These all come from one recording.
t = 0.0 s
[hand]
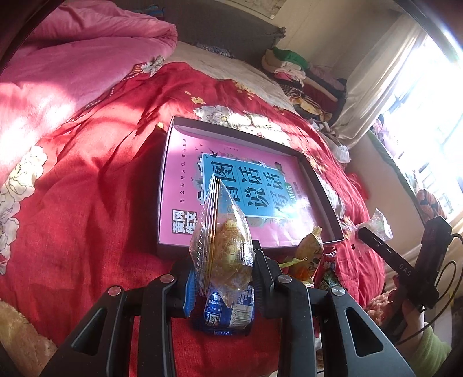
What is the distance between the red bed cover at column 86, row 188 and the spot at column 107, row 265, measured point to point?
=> 109 millimeters
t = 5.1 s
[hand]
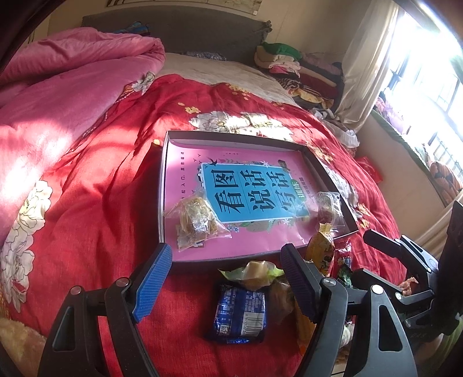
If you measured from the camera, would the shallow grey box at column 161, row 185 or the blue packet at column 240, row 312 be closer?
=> the blue packet
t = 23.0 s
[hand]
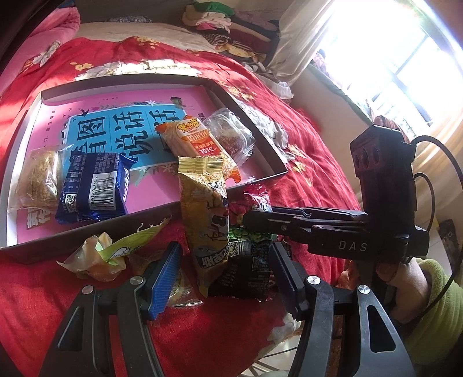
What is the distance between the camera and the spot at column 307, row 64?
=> 1225 millimeters
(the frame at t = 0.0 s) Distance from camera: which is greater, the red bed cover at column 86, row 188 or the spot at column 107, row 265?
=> the red bed cover at column 86, row 188
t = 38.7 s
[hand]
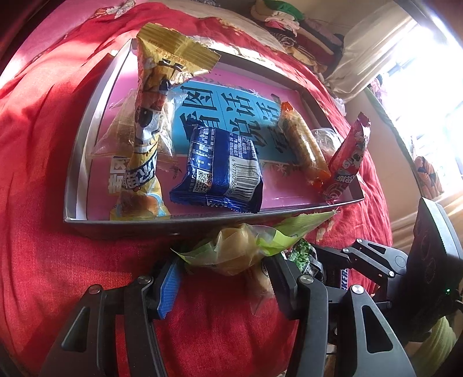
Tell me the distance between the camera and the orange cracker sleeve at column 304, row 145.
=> 166 millimeters
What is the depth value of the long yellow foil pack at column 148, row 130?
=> 61 millimeters
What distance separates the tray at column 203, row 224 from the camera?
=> 95 millimeters
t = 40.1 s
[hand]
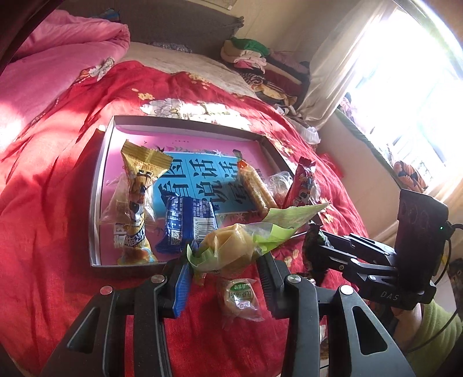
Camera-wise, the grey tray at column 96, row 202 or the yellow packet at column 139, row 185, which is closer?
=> the yellow packet
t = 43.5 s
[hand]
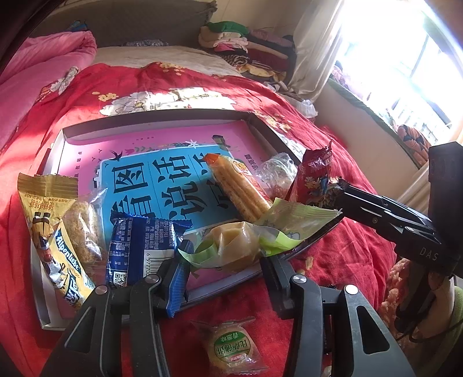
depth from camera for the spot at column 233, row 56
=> 1175 millimeters
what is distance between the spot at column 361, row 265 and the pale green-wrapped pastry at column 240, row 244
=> 214 millimeters
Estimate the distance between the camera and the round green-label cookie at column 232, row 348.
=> 91 millimeters
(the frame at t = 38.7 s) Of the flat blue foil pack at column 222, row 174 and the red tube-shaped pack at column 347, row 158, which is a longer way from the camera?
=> the red tube-shaped pack
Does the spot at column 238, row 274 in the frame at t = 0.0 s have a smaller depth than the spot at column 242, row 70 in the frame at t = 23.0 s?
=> yes
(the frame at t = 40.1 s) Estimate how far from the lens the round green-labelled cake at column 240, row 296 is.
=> 153 millimeters
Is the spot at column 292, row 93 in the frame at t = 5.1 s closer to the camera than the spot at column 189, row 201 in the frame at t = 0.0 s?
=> no
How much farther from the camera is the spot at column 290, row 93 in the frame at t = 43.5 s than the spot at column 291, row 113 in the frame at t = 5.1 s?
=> 626 millimeters
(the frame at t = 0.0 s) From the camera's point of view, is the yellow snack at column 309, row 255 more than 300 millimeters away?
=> no
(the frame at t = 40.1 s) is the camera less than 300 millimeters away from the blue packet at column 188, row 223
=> yes
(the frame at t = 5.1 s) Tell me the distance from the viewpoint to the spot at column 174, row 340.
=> 130 millimeters
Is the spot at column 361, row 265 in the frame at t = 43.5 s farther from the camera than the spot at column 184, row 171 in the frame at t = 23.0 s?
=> yes
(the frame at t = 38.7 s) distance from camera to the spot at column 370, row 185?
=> 344 millimeters
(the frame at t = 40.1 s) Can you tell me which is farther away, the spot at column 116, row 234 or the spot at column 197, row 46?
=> the spot at column 197, row 46
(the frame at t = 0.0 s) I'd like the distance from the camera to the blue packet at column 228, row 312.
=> 153 millimeters
